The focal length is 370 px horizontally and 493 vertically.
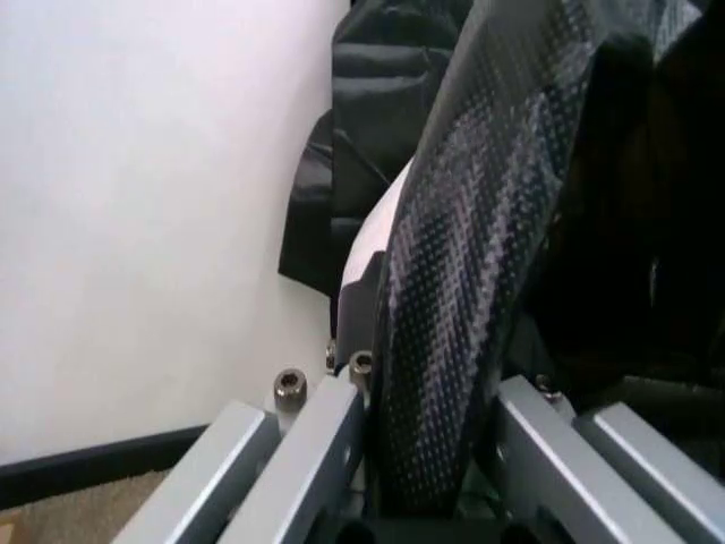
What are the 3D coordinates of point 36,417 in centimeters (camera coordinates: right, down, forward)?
(-39.1, 12.9, 43.3)

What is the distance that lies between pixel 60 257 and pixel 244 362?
221 millimetres

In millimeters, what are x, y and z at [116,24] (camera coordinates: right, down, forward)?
(-214, -163, 314)

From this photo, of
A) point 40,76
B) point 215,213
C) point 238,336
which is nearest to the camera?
point 40,76

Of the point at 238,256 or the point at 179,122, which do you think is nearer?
the point at 179,122

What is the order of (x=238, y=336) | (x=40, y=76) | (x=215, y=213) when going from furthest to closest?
(x=238, y=336)
(x=215, y=213)
(x=40, y=76)

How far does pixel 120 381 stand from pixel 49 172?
20.3cm

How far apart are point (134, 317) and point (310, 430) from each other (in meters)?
0.433

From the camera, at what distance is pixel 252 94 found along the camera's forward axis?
37.1 centimetres

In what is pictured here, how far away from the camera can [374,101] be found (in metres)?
0.353

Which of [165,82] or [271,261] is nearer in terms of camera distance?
[165,82]

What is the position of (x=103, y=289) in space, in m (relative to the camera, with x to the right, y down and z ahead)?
(-0.286, 0.013, 0.399)

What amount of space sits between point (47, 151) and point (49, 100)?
0.036 metres

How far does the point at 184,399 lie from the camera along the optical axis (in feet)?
1.610

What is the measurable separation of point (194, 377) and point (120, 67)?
0.288 meters

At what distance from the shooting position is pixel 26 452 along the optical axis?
448mm

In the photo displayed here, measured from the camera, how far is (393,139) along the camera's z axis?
0.368 metres

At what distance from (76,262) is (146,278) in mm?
66

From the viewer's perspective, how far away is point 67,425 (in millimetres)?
450

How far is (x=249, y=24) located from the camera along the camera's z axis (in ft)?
1.135

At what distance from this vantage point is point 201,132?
0.369 meters

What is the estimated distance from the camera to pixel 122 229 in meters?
0.382
